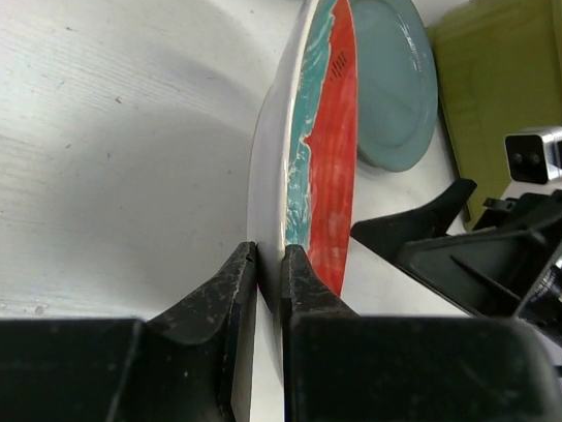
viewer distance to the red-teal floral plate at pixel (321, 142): 23.1 centimetres
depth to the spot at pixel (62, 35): 23.4 centimetres
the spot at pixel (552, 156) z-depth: 29.6 centimetres
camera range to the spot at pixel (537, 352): 3.3 centimetres
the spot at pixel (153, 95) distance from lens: 27.2 centimetres
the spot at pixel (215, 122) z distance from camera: 30.5 centimetres
